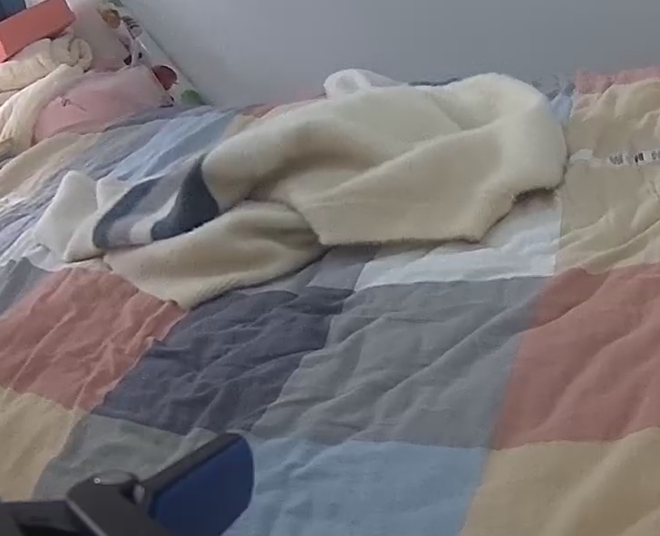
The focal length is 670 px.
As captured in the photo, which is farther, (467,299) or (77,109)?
(77,109)

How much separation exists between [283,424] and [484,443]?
14.5 cm

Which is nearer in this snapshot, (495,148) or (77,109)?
(495,148)

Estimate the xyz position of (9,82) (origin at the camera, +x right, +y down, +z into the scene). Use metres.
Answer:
(-1.182, -0.652, 2.175)

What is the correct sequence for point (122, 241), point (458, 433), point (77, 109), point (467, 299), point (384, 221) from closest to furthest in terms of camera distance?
point (458, 433) → point (467, 299) → point (384, 221) → point (122, 241) → point (77, 109)

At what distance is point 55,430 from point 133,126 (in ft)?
2.976

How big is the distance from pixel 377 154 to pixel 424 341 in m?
0.232

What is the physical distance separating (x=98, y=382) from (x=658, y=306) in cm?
47.8

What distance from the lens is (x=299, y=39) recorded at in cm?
218.8

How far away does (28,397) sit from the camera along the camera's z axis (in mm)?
601

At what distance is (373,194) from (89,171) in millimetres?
729

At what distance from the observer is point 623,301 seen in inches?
17.87

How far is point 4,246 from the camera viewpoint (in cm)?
96.5

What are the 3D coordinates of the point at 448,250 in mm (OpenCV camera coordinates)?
(105, -16, 591)

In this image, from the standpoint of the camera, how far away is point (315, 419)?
455mm

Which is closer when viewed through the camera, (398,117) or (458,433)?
(458,433)

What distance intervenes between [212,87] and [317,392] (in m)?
2.143

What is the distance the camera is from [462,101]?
71.4 centimetres

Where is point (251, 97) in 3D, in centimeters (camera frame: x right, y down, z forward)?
(-29.7, -61.1, 238.5)

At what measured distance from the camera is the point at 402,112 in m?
0.689

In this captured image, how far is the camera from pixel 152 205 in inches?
30.93

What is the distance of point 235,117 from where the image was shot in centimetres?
119.9

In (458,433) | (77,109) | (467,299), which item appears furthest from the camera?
(77,109)
